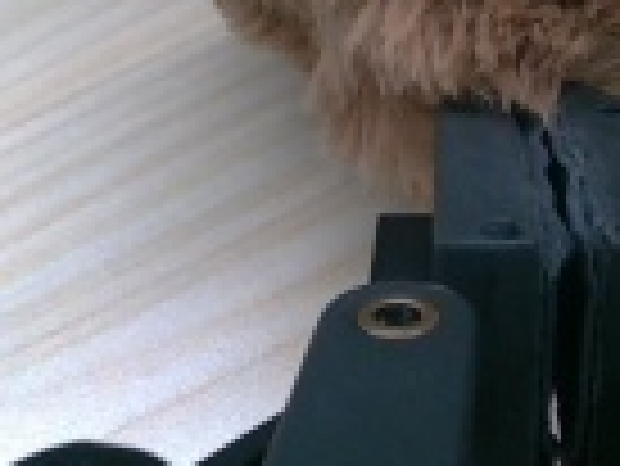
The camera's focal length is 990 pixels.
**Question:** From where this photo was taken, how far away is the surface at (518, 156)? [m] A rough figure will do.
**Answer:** 0.09m

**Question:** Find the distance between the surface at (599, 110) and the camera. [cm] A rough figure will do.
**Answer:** 10cm

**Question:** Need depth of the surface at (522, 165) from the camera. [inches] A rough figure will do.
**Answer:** 3in

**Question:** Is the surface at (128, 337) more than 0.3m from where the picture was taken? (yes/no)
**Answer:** no

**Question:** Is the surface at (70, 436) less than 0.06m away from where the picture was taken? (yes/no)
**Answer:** no

